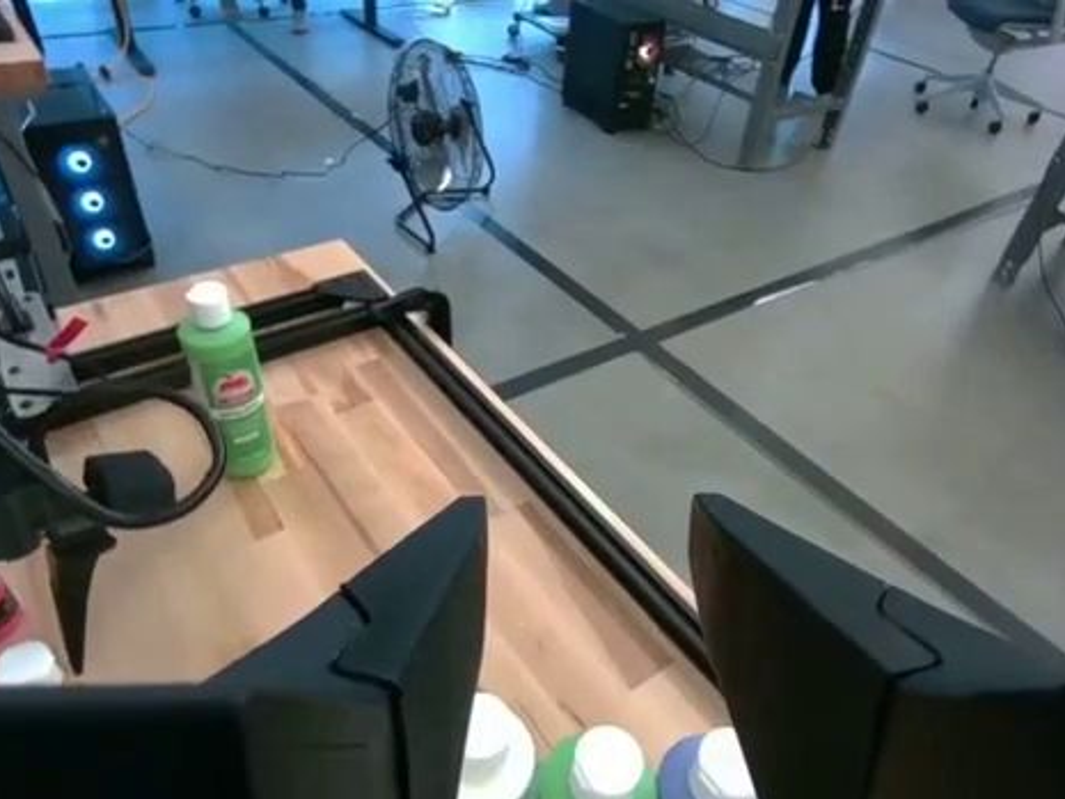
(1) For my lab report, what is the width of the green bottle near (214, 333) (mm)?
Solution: 46 millimeters
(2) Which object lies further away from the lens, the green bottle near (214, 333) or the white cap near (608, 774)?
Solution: The green bottle
